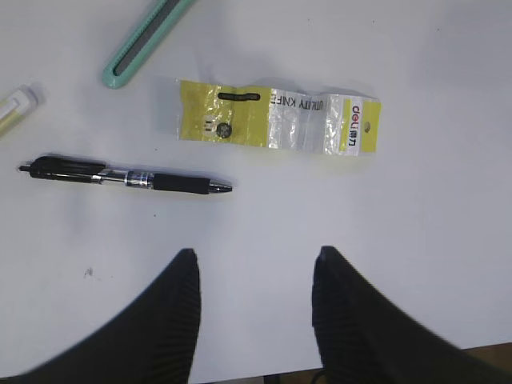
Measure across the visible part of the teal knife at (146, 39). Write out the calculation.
Physical size ~ 1.7 cm
Opposite edges: (135, 30), (156, 47)
Size in pixels = sqrt((156 - 135)**2 + (47 - 30)**2) = 27 px
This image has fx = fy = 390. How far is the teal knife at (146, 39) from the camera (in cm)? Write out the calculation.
Distance = focal length * physical size / size in pixels = 390 * 1.7 / 27 = 24.6 cm
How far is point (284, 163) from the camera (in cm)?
27.3
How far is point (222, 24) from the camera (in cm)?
26.3
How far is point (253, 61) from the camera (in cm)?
26.5
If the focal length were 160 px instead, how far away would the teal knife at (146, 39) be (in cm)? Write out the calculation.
Distance = focal length * physical size / size in pixels = 160 * 1.7 / 27 = 10.1 cm
